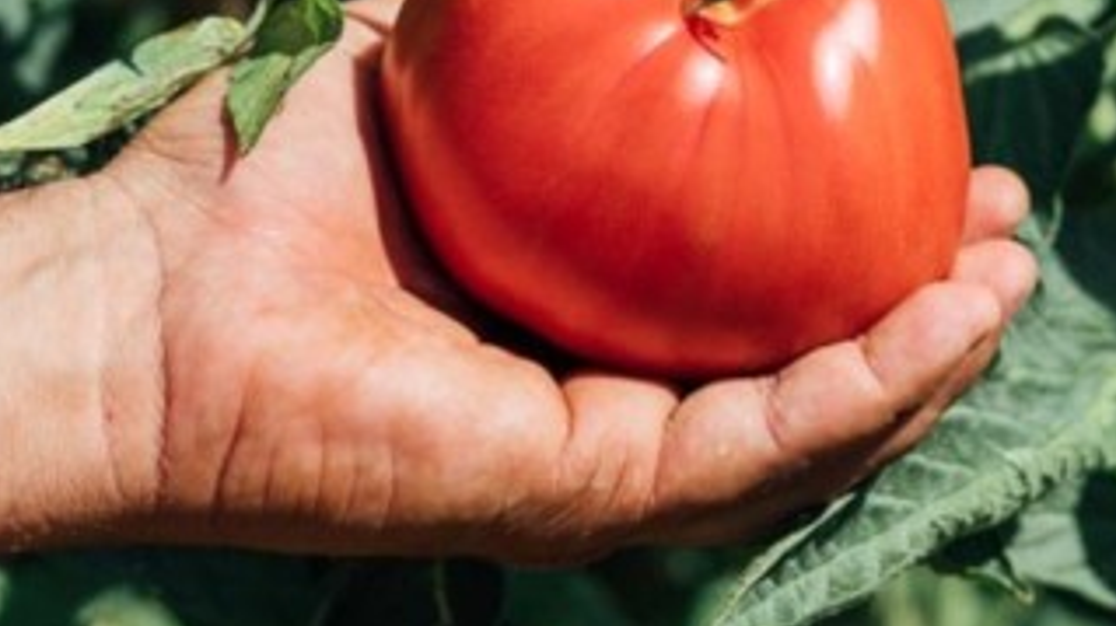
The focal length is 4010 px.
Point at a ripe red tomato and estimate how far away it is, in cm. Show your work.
Pixel: (676, 127)
Edge pixels: (383, 64), (963, 197)
Size in the image = sqrt((963 - 383)^2 + (197 - 64)^2) = 595 px
True size: about 10.1 cm
Depth = focal length * true size / size in the image = 4010 * 10.1 / 595 = 68.1 cm
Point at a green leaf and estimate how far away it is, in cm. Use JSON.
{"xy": [984, 466], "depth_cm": 69.1}
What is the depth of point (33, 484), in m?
0.693
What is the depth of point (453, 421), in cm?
68.5
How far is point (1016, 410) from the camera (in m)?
0.708
